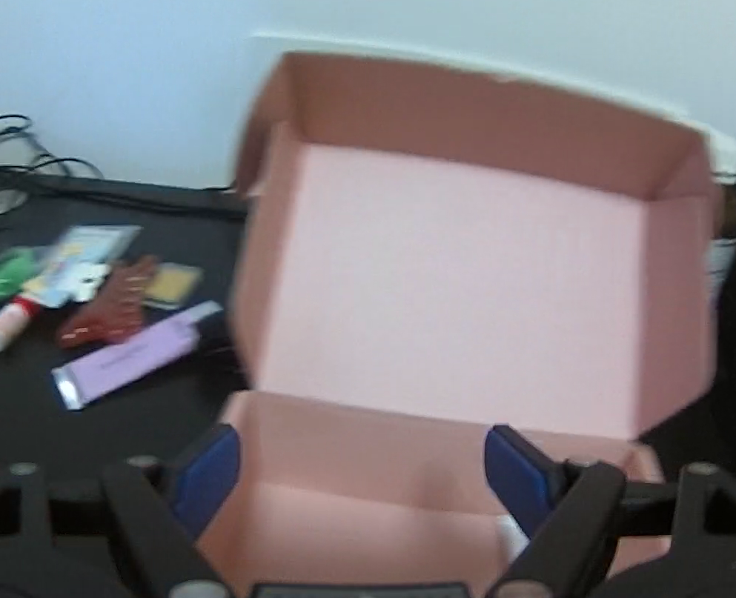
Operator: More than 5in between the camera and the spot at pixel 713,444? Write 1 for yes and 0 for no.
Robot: 1
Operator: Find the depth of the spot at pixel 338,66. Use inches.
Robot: 8.0in.
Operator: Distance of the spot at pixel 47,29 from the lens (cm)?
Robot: Looks like 47.2cm.
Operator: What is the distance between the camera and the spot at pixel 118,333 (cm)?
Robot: Maybe 30.2cm.
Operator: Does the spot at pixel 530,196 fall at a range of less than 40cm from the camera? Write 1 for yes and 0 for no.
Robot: 1
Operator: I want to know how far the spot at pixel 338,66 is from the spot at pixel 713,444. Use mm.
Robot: Somewhere around 317mm.
